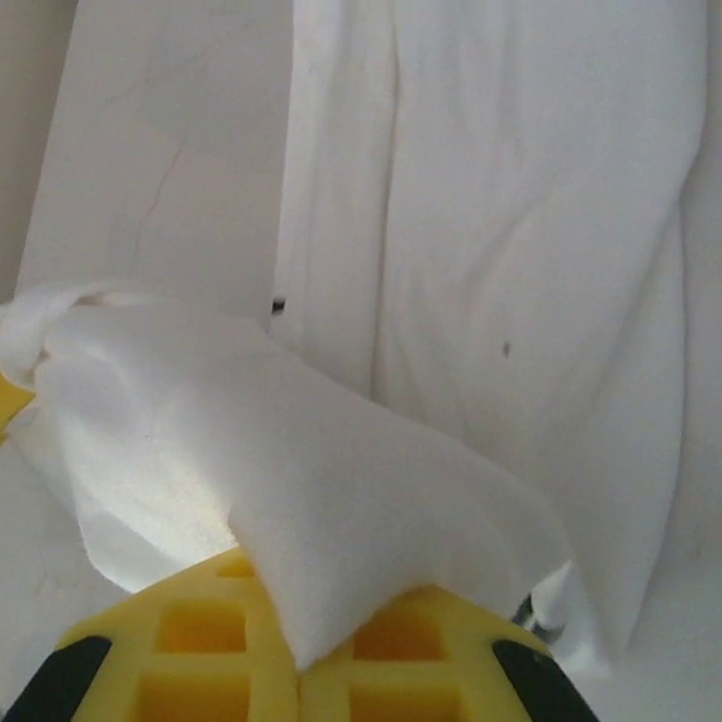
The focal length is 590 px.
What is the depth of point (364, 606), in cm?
7.1
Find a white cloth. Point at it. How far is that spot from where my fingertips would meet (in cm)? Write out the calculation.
Where the fingertips would meet: pixel (300, 572), depth ≈ 9.4 cm
White cloth: pixel (486, 166), depth ≈ 26.2 cm
Ahead = object depth − fingertip depth = 26.2 − 9.4 = 16.8 cm
Right of the fingertips ≈ 8.5 cm
Down from the fingertips ≈ -12.0 cm
Total distance = √(ahead² + right² + down²) = √(16.8² + 8.5² + (-12.0)²) = 22.3 cm
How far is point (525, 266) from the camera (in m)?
0.247
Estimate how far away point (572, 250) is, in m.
0.235
